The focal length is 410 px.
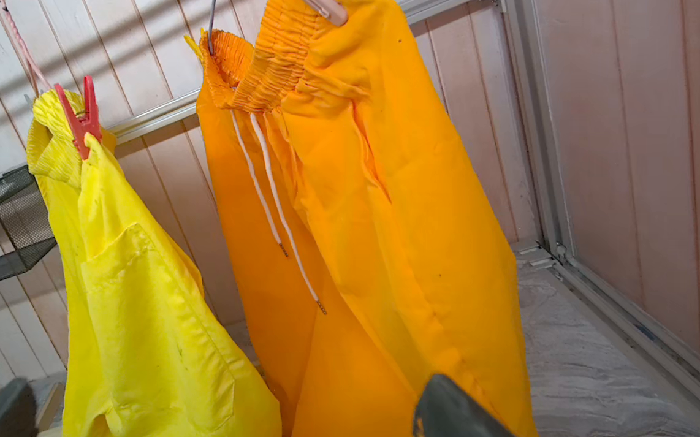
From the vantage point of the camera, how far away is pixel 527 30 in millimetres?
607

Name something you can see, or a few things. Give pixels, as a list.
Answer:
- pink wire hanger (19, 42)
- red clothespin (77, 123)

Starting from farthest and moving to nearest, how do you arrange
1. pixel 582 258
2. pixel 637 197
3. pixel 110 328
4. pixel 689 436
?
pixel 582 258 > pixel 637 197 > pixel 689 436 > pixel 110 328

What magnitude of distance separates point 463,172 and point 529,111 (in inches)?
17.85

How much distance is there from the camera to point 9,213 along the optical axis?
0.62 meters

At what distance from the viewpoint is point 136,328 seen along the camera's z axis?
0.31 meters

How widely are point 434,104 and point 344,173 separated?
0.12m

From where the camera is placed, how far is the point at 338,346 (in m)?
0.49

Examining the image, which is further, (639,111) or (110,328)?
(639,111)

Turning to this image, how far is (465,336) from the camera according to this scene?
28.7 cm

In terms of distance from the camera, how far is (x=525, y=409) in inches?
11.96

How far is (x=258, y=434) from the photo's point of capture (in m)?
0.36

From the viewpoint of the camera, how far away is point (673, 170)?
19.99 inches

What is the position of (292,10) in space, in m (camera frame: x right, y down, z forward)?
(-0.039, -0.132, 0.268)

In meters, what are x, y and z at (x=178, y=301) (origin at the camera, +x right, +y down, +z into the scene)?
(-0.124, 0.056, 0.282)

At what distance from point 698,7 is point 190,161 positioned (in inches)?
23.15

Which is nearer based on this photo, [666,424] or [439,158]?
[439,158]

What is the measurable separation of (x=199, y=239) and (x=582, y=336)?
0.54 m
